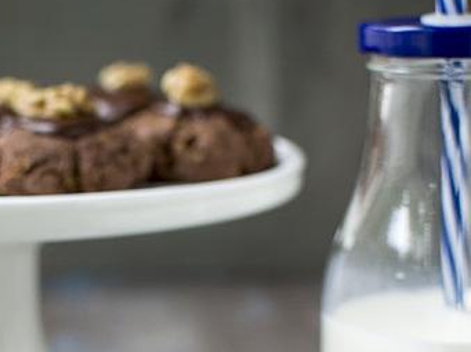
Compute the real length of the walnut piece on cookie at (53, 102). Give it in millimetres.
29 millimeters
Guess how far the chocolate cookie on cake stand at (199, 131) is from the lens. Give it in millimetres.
812 millimeters
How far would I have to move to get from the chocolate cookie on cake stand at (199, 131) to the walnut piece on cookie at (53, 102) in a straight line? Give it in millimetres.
55 millimeters
